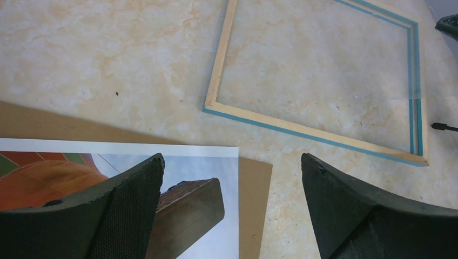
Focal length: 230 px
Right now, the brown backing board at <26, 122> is 0.312 m from the gripper tips.
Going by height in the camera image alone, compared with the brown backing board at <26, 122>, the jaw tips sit lower.
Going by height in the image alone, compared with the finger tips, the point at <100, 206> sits lower.
